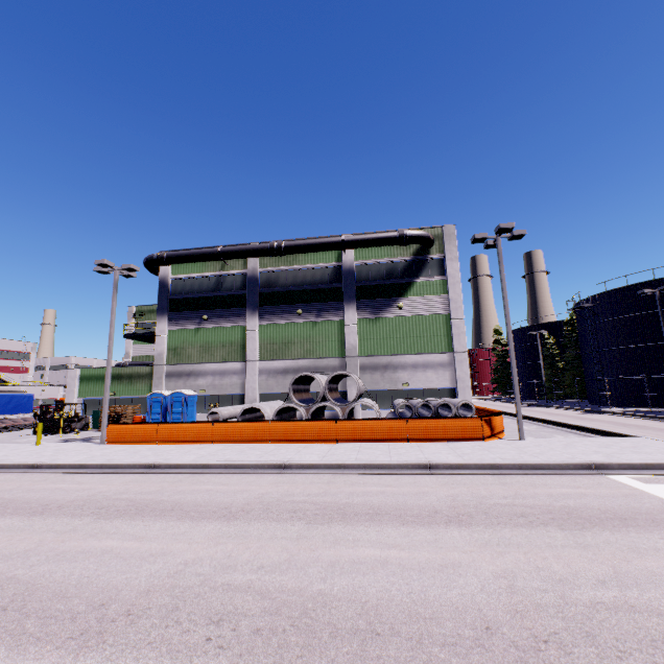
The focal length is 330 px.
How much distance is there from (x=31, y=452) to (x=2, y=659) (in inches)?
644

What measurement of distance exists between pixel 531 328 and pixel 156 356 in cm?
5523

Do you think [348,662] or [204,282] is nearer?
[348,662]

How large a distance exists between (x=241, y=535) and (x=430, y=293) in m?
22.4

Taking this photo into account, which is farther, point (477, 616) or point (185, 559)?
point (185, 559)

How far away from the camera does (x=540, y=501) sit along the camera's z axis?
7986 millimetres

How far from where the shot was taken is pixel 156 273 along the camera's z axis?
29.8 meters

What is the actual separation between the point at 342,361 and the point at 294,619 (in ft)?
71.4

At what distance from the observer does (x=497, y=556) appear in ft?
18.0

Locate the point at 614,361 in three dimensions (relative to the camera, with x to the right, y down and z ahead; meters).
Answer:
(29.71, 3.13, 35.16)

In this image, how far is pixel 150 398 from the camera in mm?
25449

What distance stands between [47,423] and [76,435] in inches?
150

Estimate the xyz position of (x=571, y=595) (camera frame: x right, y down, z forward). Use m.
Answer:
(3.18, 3.50, 4.43)

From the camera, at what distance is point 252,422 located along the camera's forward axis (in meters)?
16.7

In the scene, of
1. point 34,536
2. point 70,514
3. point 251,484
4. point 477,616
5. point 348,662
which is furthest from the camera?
point 251,484

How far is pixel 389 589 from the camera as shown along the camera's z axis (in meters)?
4.68

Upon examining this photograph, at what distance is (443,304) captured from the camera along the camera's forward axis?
25478 mm

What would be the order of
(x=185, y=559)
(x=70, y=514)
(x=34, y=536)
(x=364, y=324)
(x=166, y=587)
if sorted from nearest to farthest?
(x=166, y=587) < (x=185, y=559) < (x=34, y=536) < (x=70, y=514) < (x=364, y=324)

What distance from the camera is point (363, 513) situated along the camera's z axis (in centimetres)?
759

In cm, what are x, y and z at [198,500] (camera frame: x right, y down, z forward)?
(-353, 446, 883)

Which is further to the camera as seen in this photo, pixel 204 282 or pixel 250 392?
pixel 204 282

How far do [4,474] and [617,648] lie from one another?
1795cm

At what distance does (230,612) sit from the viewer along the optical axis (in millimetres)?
4297
